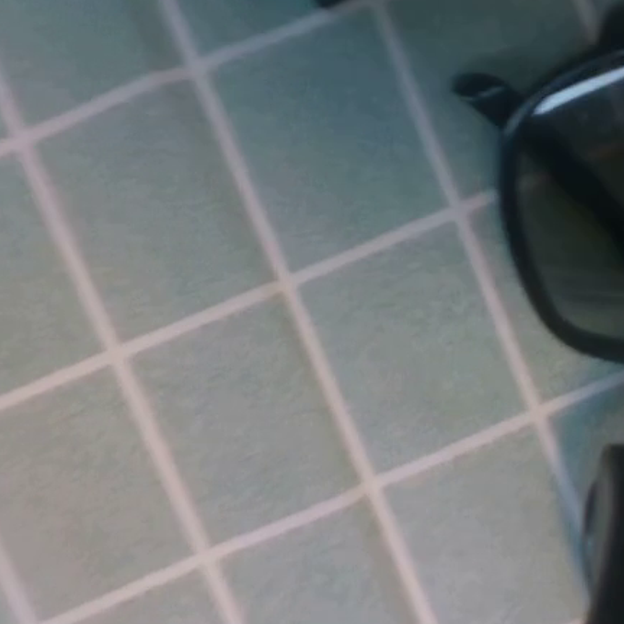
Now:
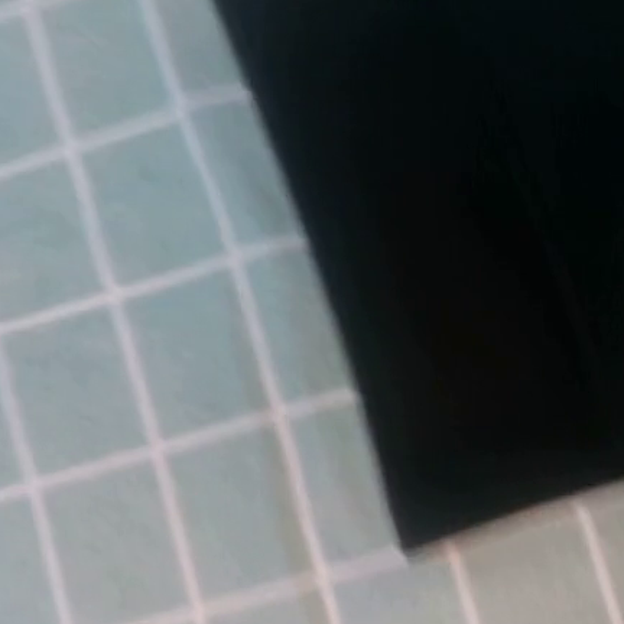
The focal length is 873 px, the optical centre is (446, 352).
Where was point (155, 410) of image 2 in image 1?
out of view
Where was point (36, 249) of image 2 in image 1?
out of view
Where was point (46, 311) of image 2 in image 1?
out of view
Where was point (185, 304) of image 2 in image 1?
out of view
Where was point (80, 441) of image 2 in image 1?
out of view
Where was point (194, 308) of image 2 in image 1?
out of view
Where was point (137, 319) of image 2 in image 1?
out of view
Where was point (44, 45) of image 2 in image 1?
out of view
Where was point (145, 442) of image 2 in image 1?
out of view
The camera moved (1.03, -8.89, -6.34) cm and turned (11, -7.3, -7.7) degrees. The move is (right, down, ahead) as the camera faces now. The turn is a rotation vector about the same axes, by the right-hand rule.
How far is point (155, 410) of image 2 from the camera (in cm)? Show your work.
In image 1: out of view, so can't triangulate
Depth by eye ~ 26.9 cm
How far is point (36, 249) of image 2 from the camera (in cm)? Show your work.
In image 1: out of view, so can't triangulate
Depth by eye ~ 27.6 cm
